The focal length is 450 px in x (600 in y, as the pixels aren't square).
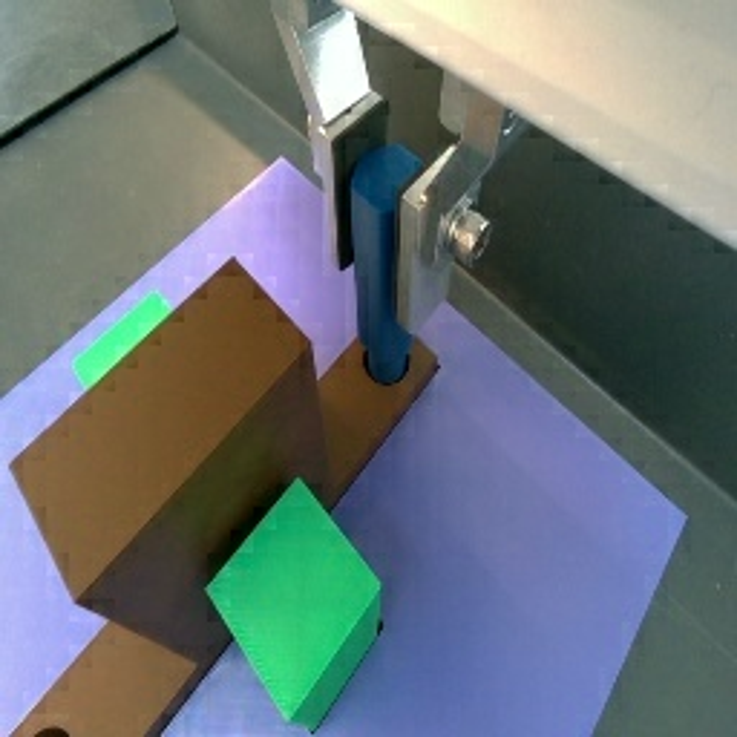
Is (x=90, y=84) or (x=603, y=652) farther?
(x=90, y=84)

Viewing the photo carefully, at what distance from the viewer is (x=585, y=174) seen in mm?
217

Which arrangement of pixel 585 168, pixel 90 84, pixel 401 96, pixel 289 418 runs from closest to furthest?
pixel 289 418 → pixel 585 168 → pixel 401 96 → pixel 90 84

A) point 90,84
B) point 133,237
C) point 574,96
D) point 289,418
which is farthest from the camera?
point 90,84

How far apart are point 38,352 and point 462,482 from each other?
25.4 centimetres

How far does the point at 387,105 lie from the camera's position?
0.448 feet

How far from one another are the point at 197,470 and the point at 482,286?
0.22 meters

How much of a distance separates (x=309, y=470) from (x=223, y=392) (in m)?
0.04

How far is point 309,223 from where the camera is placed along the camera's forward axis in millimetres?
231

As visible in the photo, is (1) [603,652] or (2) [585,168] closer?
(1) [603,652]

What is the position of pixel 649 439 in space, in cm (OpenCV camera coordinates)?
(15.3, 2.8, 23.6)

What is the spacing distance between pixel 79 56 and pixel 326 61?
1.176 feet

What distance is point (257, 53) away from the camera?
0.34 m

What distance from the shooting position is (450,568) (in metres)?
0.16

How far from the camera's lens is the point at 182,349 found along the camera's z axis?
0.10m

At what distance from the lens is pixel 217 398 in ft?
0.33

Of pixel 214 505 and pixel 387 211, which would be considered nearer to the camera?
pixel 214 505

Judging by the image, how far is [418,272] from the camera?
0.13 m

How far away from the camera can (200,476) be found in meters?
0.10

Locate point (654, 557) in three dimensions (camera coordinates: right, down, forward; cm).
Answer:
(10.5, 5.1, 15.9)

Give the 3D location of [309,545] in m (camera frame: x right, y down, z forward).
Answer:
(-0.012, 0.032, 0.109)

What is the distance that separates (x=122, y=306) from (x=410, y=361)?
0.449 feet
